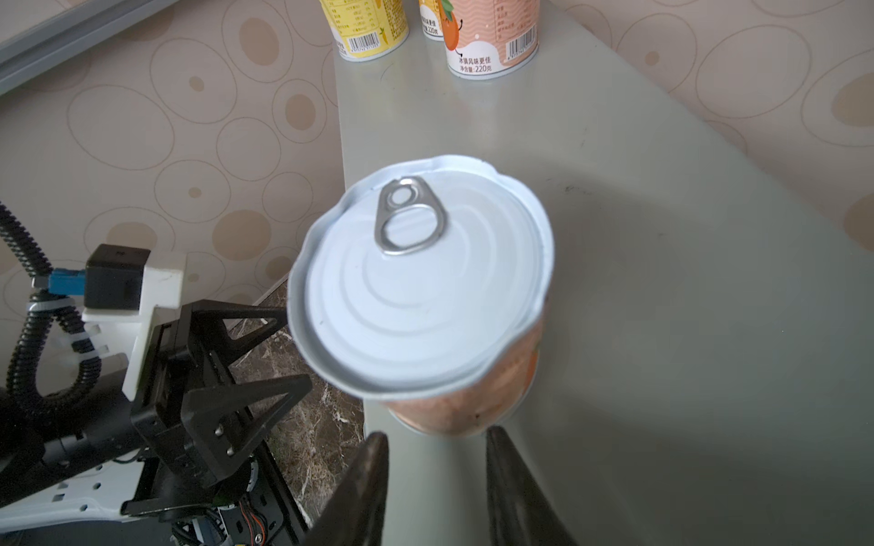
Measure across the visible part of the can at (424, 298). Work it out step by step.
Actual size ≈ 6.9 cm
Opposite edges: (371, 399), (494, 168)
Size in pixels = √((494 - 371)² + (399 - 168)²) = 262 px
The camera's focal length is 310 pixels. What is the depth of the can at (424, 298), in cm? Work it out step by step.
Depth = focal length × actual size / size in pixels = 310 × 6.9 / 262 = 8.2 cm
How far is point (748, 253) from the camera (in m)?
0.13
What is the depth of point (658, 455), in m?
0.10
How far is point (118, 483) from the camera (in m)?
0.33
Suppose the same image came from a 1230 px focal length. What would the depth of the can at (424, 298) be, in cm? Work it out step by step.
Depth = focal length × actual size / size in pixels = 1230 × 6.9 / 262 = 32.4 cm
